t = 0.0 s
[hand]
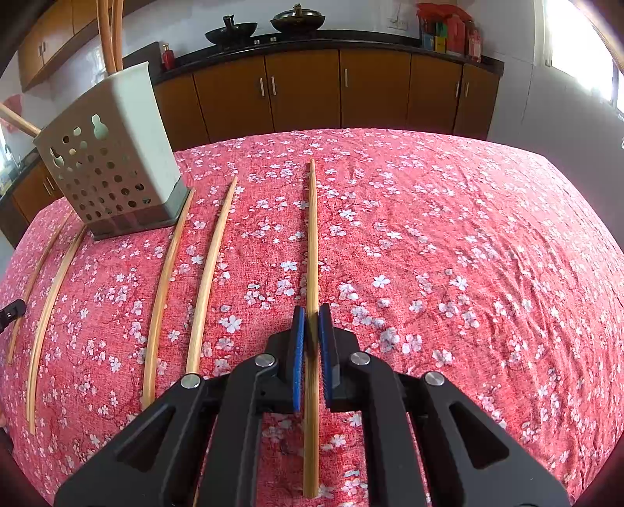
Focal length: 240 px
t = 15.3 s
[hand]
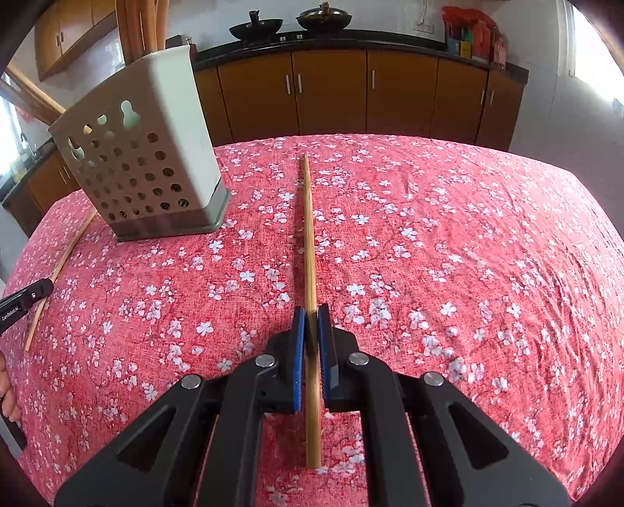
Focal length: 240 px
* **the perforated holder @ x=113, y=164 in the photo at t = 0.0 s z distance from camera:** 13.4cm
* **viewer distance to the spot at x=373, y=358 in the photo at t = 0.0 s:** 7.4cm
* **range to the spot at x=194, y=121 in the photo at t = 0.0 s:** 107.8cm
